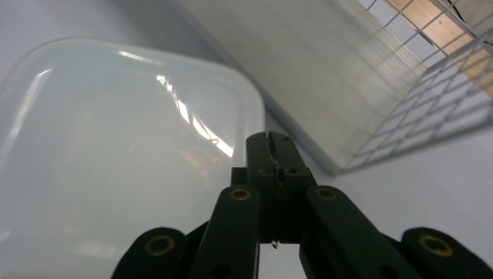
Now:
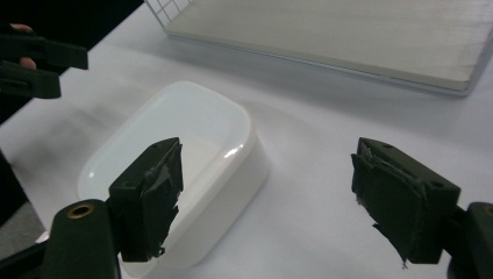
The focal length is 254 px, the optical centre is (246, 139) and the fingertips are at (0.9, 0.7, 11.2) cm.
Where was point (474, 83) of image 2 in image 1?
[348, 172]
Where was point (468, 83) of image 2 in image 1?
[342, 170]
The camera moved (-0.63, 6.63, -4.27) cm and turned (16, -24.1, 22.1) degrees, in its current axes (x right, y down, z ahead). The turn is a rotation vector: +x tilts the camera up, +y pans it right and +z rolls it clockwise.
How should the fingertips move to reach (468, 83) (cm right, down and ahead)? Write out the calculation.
Same point in image 1: (342, 170)
Lens distortion: small
Corrected for the turn = (342, 170) rotated by (-16, 24.1, -22.1) degrees = (534, 187)
Shift in y = 187 - 83 = 104 px
Pixels from centre = 187 - 139 = 48 px
Depth = (focal length * move down - pixels from centre * move ahead) / shift = (254 * 6.63 - 48 * (-4.27)) / 104 = (1684.02 - (-204.96)) / 104 = 1888.98 / 104 = 18.2 cm
Right of the camera ≈ 16.1 cm
Down from the camera ≈ -4.0 cm
Offset = (right, down, depth) - fingertips = (16.1, -4.0, 18.2) - (0.9, 0.7, 11.2) = (15.2, -4.7, 7.0) cm
Between the fingers? no
